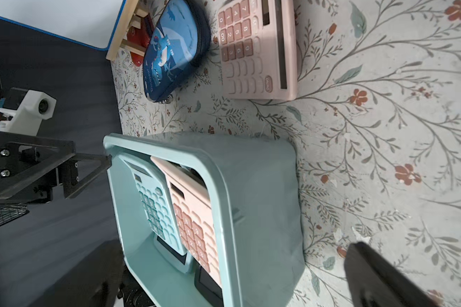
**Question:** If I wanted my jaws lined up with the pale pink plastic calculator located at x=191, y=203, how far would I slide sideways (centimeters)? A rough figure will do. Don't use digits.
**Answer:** five centimetres left

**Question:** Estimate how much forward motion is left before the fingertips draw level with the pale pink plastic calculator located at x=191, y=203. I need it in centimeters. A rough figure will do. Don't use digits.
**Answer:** thirteen centimetres

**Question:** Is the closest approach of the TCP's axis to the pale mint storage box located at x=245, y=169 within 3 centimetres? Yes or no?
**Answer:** no

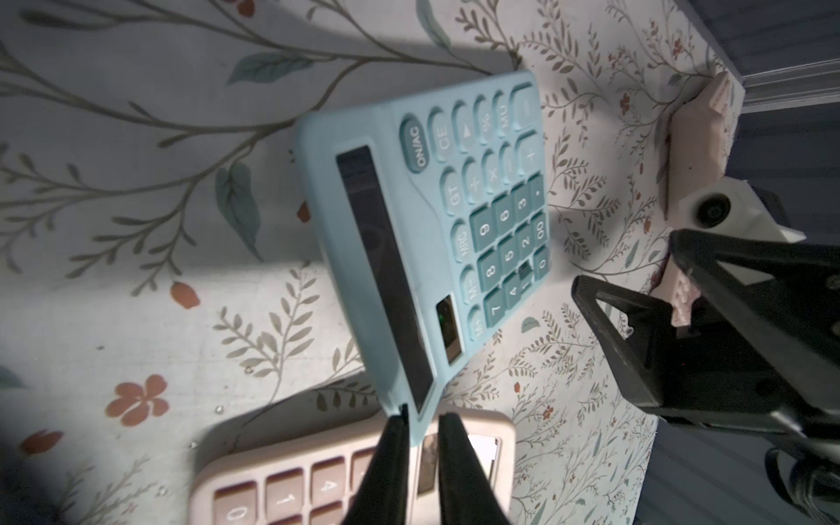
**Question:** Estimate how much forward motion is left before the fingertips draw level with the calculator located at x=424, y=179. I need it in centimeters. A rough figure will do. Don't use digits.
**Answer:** four centimetres

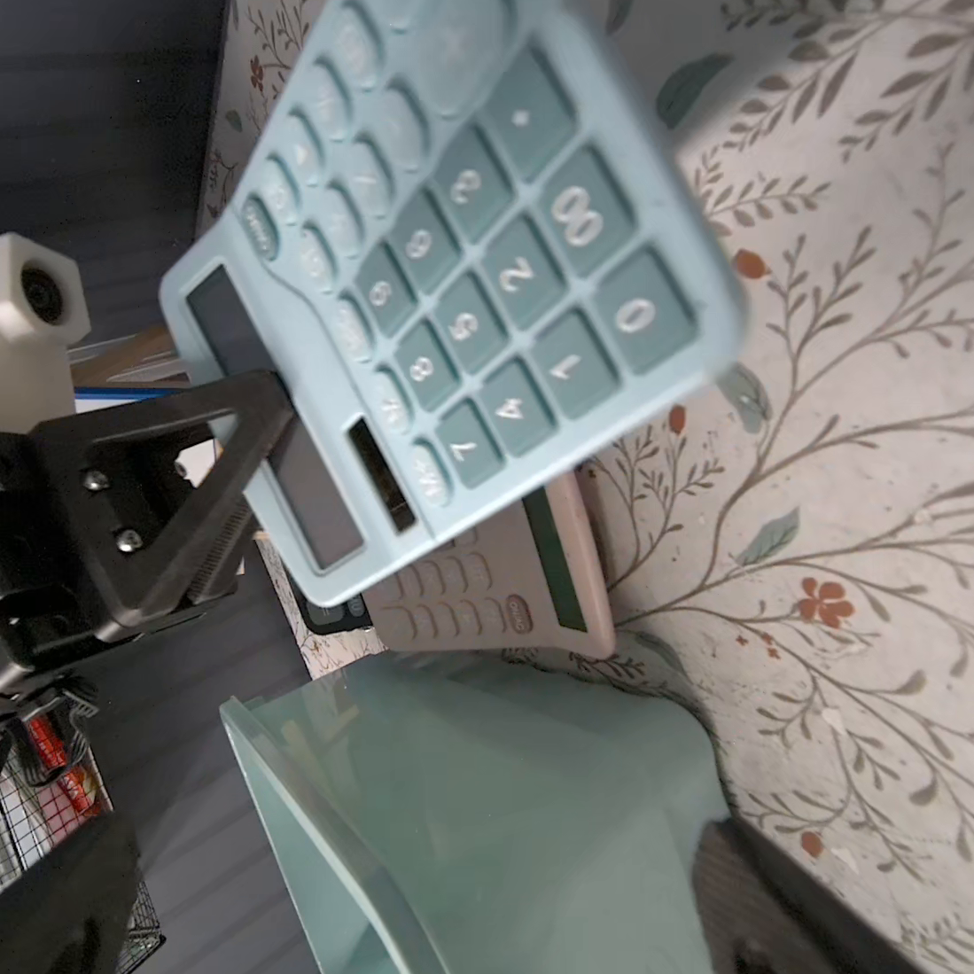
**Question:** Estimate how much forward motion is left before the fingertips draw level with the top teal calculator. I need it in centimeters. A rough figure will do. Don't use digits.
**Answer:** nine centimetres

